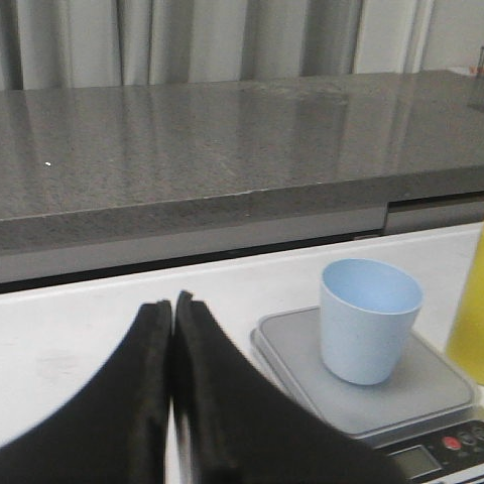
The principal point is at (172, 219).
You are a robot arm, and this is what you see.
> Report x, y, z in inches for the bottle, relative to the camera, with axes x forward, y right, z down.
(17.9, 10.7, 4.6)
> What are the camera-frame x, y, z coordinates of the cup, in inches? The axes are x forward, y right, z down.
(16.1, 6.4, 2.6)
